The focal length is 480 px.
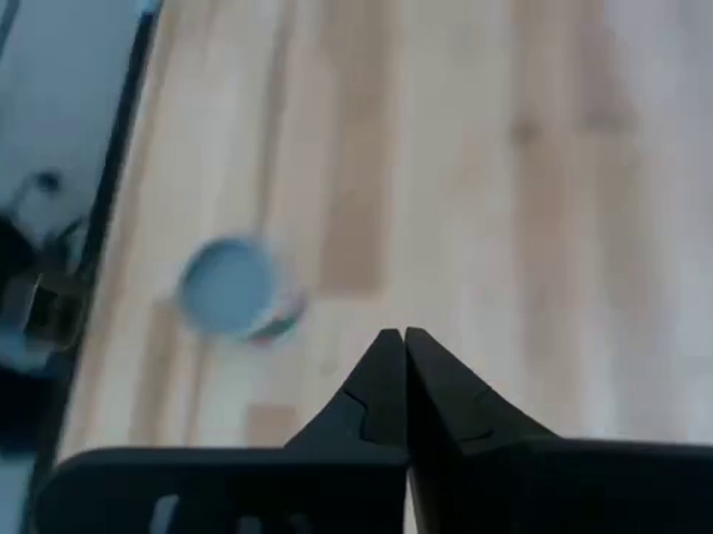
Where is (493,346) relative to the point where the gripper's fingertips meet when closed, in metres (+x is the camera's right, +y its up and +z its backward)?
(0.075, -0.029, -0.187)

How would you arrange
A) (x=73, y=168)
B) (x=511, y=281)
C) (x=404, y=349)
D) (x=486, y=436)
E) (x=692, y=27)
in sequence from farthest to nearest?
(x=73, y=168) > (x=692, y=27) > (x=511, y=281) > (x=404, y=349) > (x=486, y=436)

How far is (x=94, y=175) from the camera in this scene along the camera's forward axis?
0.409 meters

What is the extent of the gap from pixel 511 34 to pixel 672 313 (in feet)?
0.742

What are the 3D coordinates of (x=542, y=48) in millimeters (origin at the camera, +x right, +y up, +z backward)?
(135, 159, -351)

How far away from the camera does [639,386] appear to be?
27.2 cm

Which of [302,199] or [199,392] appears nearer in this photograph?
[199,392]

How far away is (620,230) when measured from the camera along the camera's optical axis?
300 mm

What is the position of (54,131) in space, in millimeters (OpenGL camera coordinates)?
(-281, 126, -441)

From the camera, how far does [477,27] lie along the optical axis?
37.0cm

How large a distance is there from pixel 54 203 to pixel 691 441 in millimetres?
488

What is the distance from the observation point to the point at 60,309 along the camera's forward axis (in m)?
0.348

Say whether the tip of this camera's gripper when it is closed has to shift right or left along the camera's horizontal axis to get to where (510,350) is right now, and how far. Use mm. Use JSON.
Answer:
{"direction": "right", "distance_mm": 84}

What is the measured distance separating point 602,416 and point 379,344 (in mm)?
231

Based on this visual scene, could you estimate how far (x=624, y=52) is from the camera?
1.102 ft

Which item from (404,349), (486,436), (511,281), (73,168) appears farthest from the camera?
(73,168)

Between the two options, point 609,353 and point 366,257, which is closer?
point 609,353

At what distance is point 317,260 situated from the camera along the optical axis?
1.115 ft

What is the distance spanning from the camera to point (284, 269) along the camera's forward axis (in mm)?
343

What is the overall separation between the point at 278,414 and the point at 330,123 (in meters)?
0.218

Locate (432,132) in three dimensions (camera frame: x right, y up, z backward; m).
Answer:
(0.055, 0.097, -0.350)

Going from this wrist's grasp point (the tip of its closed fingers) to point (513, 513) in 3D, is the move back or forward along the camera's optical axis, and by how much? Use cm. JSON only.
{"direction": "back", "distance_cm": 6.2}

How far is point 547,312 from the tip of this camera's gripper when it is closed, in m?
0.215

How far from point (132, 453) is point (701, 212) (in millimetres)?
345

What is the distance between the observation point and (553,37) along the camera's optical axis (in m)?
0.352

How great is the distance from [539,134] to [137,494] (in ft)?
1.133

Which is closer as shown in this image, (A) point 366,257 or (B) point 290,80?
(A) point 366,257
